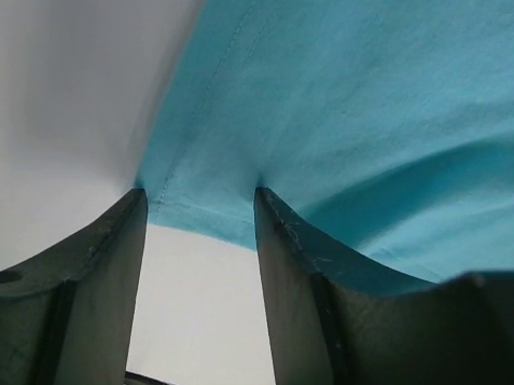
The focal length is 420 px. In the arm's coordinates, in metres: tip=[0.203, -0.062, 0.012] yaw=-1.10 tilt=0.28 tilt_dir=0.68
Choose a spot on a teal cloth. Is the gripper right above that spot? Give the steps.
Teal cloth: at (358, 76)
Where the gripper would land: (198, 194)
Error right in the picture ≈ 0.048 m
Error up in the picture ≈ 0.048 m
Picture right, in the arm's axes = (cos(yaw), sin(yaw)) = (cos(-1.10), sin(-1.10)) = (0.454, -0.891)
Picture up, in the arm's axes = (-sin(yaw), cos(yaw)) = (0.891, 0.454)
Move = error right × picture right + error up × picture up = 0.048 × (0.454, -0.891) + 0.048 × (0.891, 0.454) = (0.065, -0.021) m
Goal = tip + move = (0.203, -0.062) + (0.065, -0.021) = (0.268, -0.083) m
Length of the move = √(0.065² + (-0.021)²) = 0.068 m
Lined up (within 0.02 m)? 0.068 ≥ 0.02, so no
